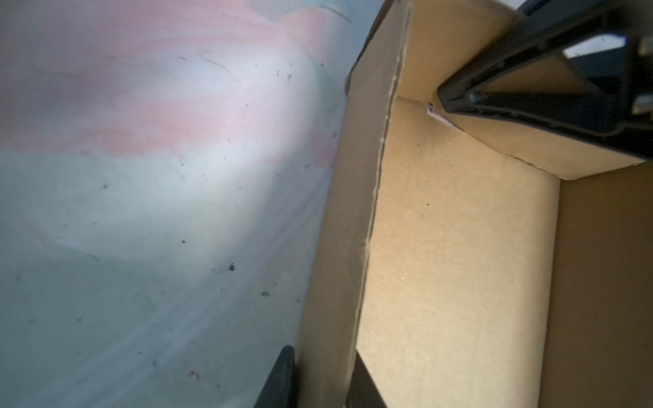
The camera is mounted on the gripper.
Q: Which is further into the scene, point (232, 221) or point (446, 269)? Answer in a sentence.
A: Point (446, 269) lies farther out.
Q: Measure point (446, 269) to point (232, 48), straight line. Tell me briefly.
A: roughly 16.1 centimetres
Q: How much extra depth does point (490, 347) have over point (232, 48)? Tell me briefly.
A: Around 2.7 centimetres, I think.
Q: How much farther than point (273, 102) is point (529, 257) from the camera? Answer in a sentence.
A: Point (529, 257) sits 3.5 centimetres further back.
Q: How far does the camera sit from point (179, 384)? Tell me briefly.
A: Estimated at 9.8 centimetres.
